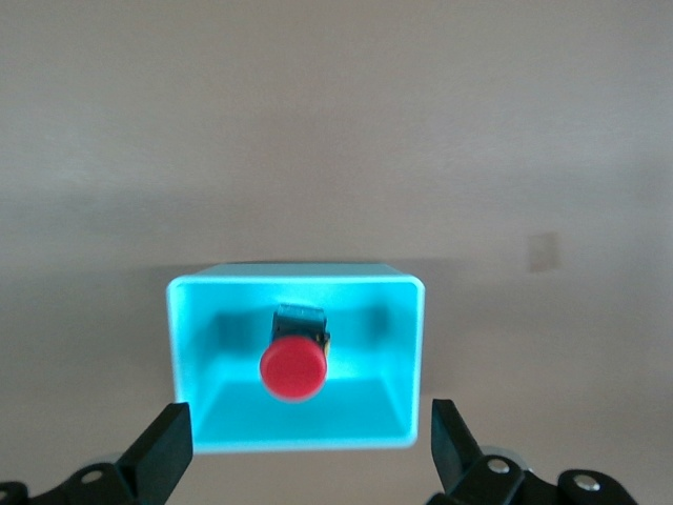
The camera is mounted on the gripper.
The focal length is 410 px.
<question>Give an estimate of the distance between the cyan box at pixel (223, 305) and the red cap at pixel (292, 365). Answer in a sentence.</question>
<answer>From the cyan box at pixel (223, 305) to the red cap at pixel (292, 365) it is 10 cm.</answer>
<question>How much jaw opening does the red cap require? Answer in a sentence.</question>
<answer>The true width of the red cap is 4 cm.</answer>
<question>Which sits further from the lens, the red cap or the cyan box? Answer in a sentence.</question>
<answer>Given the cyan box and the red cap, the farther one from the lens is the cyan box.</answer>
